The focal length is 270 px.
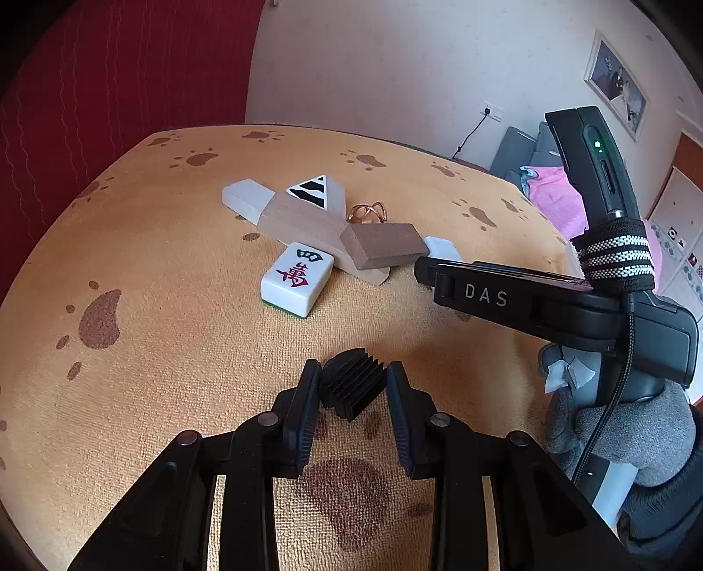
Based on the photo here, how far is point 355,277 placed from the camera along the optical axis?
0.18 metres

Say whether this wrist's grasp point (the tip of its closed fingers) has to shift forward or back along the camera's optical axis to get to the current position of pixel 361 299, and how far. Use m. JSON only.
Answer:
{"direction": "forward", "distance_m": 0.038}

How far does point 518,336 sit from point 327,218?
16.9 centimetres

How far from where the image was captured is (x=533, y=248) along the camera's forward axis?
0.30 m

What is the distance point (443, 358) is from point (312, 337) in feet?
0.26

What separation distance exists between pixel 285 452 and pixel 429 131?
5.507ft

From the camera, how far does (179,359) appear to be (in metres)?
0.11

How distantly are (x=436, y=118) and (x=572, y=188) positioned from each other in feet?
2.92

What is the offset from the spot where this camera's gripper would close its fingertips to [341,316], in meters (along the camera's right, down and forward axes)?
(-0.006, -0.025, 0.027)

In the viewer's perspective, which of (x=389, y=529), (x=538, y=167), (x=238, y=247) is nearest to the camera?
(x=389, y=529)

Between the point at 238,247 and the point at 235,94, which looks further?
the point at 235,94

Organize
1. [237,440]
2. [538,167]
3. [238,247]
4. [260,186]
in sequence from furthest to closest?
[538,167]
[260,186]
[238,247]
[237,440]

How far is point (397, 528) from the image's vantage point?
87 mm

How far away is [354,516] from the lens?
0.09 metres

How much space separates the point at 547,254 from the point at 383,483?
14.43 inches

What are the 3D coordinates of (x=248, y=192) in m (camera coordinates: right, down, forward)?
(-0.084, -0.086, 0.197)

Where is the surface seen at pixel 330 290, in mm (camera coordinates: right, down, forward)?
(-13, -5, 168)

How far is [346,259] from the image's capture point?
0.17 m

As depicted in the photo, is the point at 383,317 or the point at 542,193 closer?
the point at 383,317

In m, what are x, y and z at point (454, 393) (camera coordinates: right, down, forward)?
(0.058, 0.054, 0.139)

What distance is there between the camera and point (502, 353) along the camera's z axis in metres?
0.17

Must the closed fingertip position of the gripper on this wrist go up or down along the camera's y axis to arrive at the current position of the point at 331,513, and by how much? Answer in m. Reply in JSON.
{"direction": "down", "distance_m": 0.056}

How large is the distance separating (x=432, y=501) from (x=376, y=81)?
1594 millimetres

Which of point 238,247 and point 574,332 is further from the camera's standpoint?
point 238,247

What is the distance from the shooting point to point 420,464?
0.209 feet

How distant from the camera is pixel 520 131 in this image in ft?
4.08

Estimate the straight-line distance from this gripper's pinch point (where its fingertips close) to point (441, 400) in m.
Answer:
0.05
